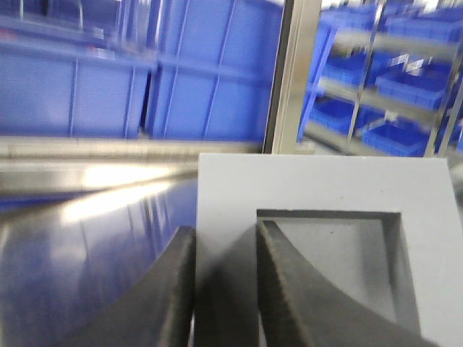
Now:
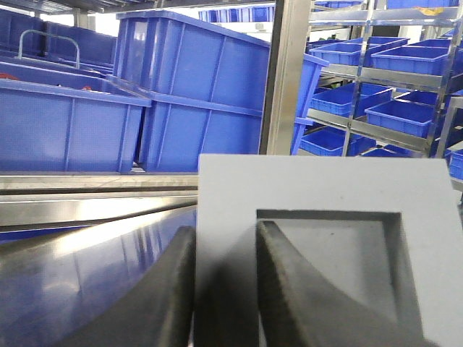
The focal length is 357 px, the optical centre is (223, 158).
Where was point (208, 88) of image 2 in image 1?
[217, 51]
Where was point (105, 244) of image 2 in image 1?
[112, 212]
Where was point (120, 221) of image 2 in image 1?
[126, 190]
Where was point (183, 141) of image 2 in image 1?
[190, 108]
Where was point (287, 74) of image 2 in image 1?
[301, 37]
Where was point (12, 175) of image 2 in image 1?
[16, 140]
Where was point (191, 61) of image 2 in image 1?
[199, 22]
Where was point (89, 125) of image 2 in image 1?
[93, 89]
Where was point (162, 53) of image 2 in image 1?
[169, 12]
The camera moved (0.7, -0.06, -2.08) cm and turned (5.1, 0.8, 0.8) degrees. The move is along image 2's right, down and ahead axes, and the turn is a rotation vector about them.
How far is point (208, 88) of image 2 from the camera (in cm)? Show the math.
In image 1: (217, 51)
Lens distortion: small
Without the rotation = (217, 51) rotated by (-5.1, -0.8, -0.8) degrees = (211, 85)
Disparity in x = 211 - 208 = 3 px, too small to triangulate
Estimated depth ≈ 77.9 cm
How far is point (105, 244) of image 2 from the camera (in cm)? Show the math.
In image 1: (112, 212)
Lens distortion: small
Without the rotation = (112, 212) rotated by (-5.1, -0.8, -0.8) degrees = (105, 247)
Disparity in y = 247 - 244 = 3 px, too small to triangulate
Estimated depth ≈ 56.9 cm
